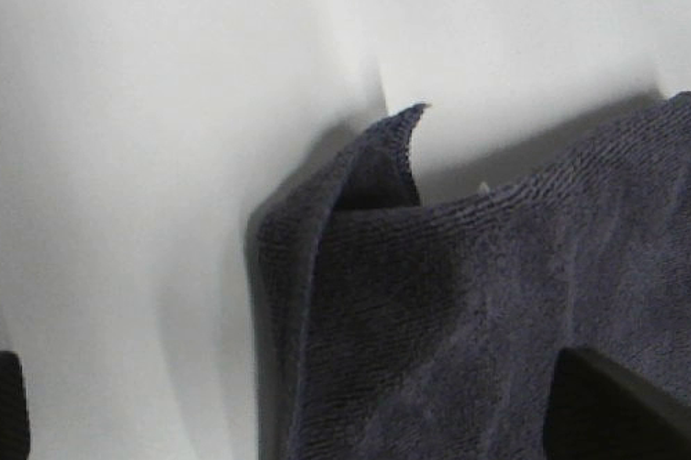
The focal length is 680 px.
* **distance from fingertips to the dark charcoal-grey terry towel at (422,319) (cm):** 5.0
